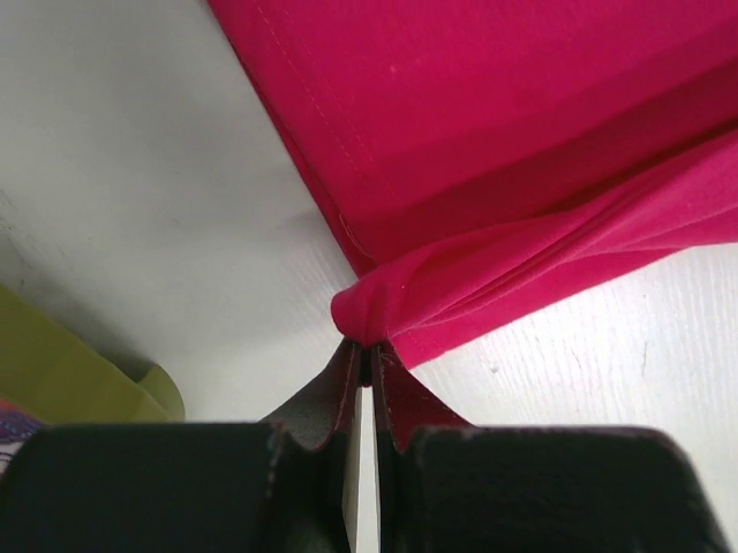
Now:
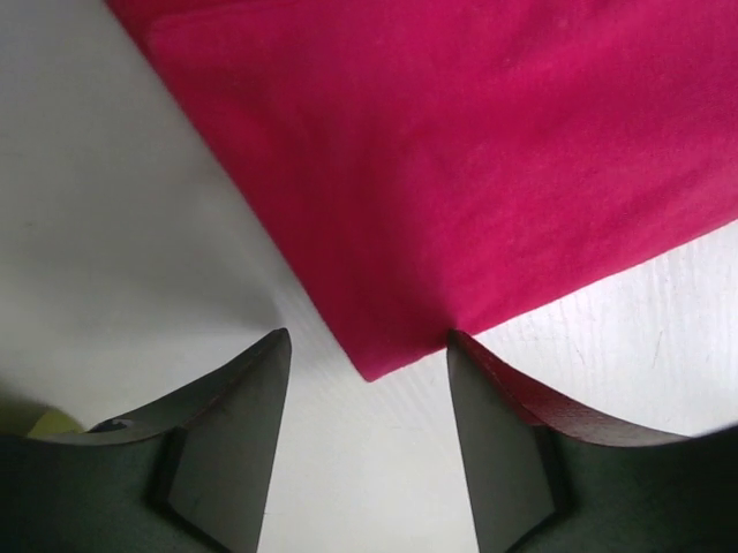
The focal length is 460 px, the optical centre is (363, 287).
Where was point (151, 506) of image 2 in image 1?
on the gripper
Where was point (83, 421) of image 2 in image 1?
[177, 379]
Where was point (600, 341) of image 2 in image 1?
[592, 346]
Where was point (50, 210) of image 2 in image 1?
[189, 210]
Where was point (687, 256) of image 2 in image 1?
[661, 276]
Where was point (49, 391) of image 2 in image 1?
[158, 350]
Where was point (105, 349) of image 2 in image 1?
[204, 319]
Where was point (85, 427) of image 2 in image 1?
[177, 385]
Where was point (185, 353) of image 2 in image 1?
[261, 327]
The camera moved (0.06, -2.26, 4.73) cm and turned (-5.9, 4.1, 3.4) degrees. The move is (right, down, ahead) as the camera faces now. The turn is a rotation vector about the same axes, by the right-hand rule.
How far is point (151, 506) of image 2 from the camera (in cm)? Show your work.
Same point in image 1: it moves with the camera, so can't triangulate
Depth by eye ≈ 6.2 cm
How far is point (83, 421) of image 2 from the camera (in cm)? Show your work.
Same point in image 1: (177, 379)
Lens distortion: small
Without the rotation = (177, 379) rotated by (5.9, -4.1, -3.4) degrees = (146, 345)
Shift in y = 345 − 421 = -76 px
Pixels from centre = 345 − 287 = 58 px
Depth = (focal length × move down − pixels from centre × move ahead) ÷ shift = (460 × (-2.26) − 58 × 4.73) ÷ (-76) = (-1039.6 − 274.34) ÷ (-76) = -1313.94 ÷ (-76) = 17.3 cm
